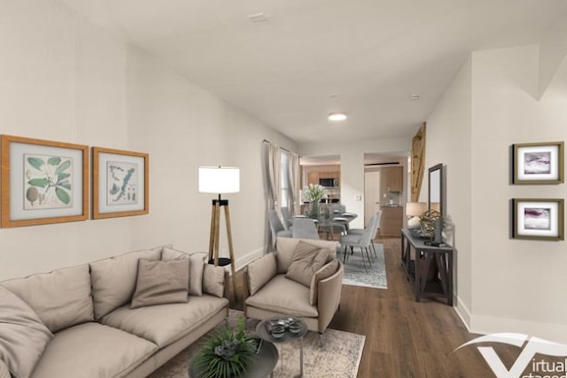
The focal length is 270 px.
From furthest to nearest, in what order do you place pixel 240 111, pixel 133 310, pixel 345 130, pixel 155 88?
pixel 345 130
pixel 240 111
pixel 155 88
pixel 133 310

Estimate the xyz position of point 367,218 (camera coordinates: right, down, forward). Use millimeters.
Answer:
(2808, 984, 8824)

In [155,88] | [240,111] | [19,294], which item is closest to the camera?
[19,294]

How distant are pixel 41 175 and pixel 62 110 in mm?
521

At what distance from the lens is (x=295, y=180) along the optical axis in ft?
24.8

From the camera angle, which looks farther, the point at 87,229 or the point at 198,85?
the point at 198,85

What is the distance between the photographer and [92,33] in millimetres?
2369

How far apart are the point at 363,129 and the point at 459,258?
3.74m

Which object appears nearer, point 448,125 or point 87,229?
point 87,229

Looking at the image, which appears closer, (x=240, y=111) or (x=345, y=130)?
(x=240, y=111)

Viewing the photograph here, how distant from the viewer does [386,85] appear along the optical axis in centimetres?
352

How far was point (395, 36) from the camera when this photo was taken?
2400 millimetres

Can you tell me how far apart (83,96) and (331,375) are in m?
2.92

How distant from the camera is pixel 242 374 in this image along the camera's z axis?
142 cm

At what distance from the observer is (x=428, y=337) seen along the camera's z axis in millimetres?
2415

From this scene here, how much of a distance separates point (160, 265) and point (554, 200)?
3.47m

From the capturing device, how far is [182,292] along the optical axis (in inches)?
89.0

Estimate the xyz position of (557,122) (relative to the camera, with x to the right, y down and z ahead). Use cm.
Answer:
(244, -59, 230)

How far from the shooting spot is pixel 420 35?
2370mm

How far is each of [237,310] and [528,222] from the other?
9.88ft

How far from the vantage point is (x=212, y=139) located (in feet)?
12.8

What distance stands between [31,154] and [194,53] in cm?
165

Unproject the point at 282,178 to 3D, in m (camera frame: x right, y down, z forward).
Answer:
(-0.02, -0.27, 6.81)
